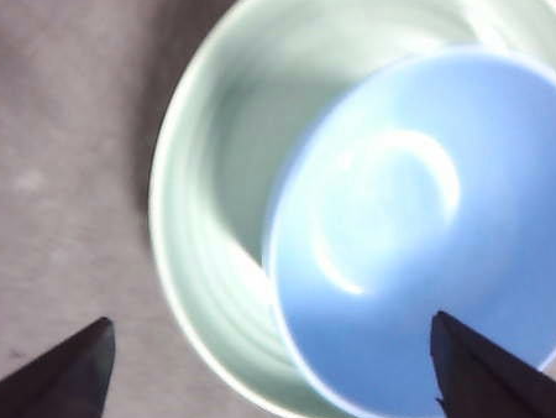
**What's the 3D distance the blue bowl at (x=451, y=233) to the green plate at (x=229, y=146)?**
About 0.111 meters.

**is the blue bowl at (x=451, y=233) more distant from the lens than point (x=452, y=57)
Reply YES or NO.**
YES

**Depth of the green plate at (x=229, y=146) from the viewer?**
0.221 meters, roughly.

**Depth estimate for point (x=480, y=146), please.**
About 0.242 meters from the camera.

**Distance from point (x=168, y=203) to point (x=452, y=57)?**
About 0.109 meters apart.

**Which of point (x=298, y=267) and point (x=168, y=203) is at the front, depth-wise?**
That would be point (x=168, y=203).

**Depth check: is point (x=289, y=344) in front of point (x=152, y=341) from the camera's point of view? Reply YES or NO.**
YES

**Range to point (x=258, y=197)?**
Its depth is about 0.231 meters.

